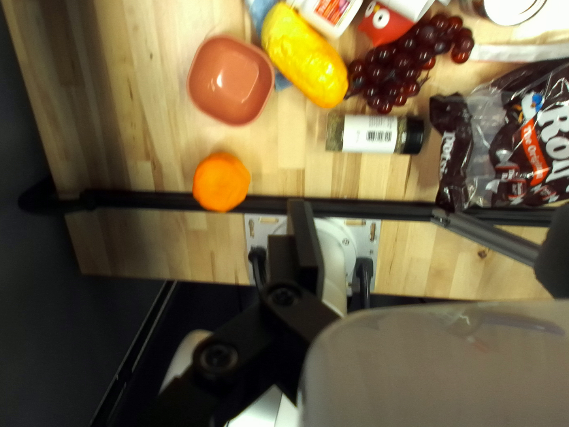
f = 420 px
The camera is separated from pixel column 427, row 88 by 0.488 m.
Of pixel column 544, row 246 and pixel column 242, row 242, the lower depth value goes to pixel column 544, row 246.
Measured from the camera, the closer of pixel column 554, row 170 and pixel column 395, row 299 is pixel column 554, row 170.
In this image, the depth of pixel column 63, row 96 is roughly 0.535 m.
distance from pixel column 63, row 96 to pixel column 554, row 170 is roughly 0.585 m
